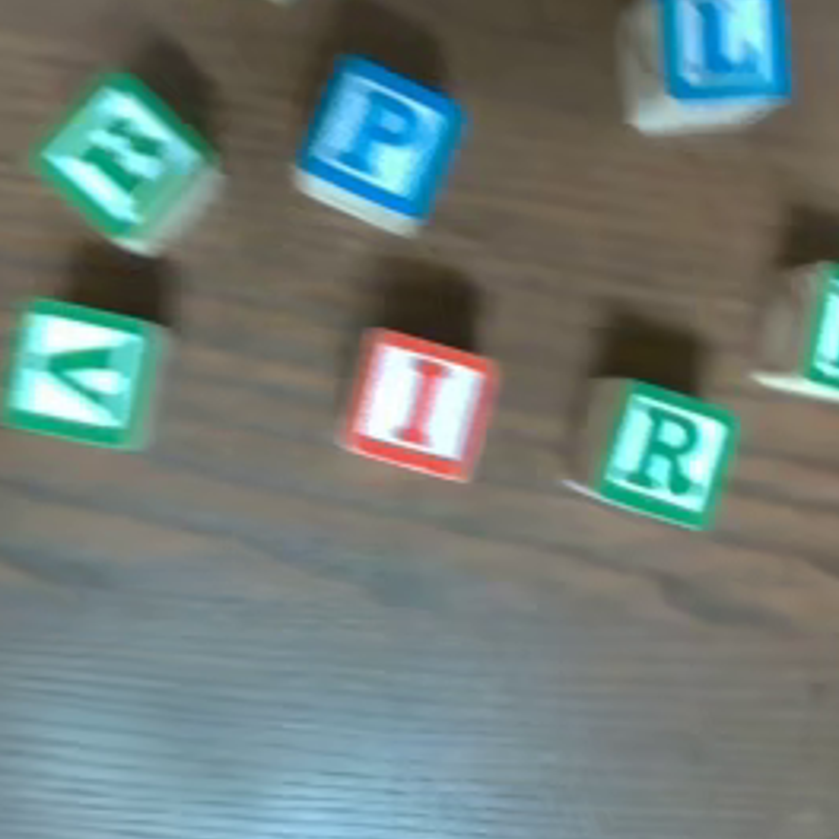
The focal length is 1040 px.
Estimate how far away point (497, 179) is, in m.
0.274
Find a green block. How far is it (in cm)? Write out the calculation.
Location: (656, 436)
Edge pixels: (585, 431), (724, 474)
Apparent span = sqrt((724 - 585)**2 + (474 - 431)**2) = 145 px
True span ~ 3.5 cm
Depth = focal length * true span / apparent span = 1040 * 3.5 / 145 = 25.1 cm
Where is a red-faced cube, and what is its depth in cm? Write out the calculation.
Location: (424, 395)
Edge pixels: (355, 388), (484, 422)
Apparent span = sqrt((484 - 355)**2 + (422 - 388)**2) = 133 px
True span ~ 3.2 cm
Depth = focal length * true span / apparent span = 1040 * 3.2 / 133 = 25.0 cm
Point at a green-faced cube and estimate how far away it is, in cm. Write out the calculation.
Location: (125, 157)
Edge pixels: (83, 217), (177, 117)
Apparent span = sqrt((177 - 83)**2 + (217 - 117)**2) = 137 px
True span ~ 3.1 cm
Depth = focal length * true span / apparent span = 1040 * 3.1 / 137 = 23.5 cm
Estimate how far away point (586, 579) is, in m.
0.279
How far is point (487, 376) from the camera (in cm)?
24.5
